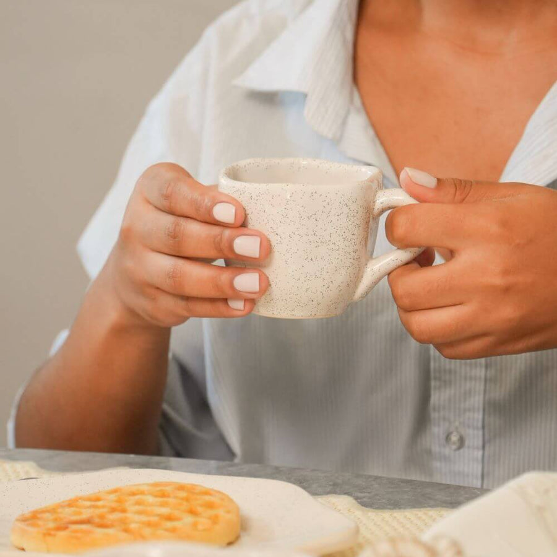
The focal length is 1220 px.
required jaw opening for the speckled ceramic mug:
8.7 cm
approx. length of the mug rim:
8.7 cm
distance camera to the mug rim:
68.9 cm
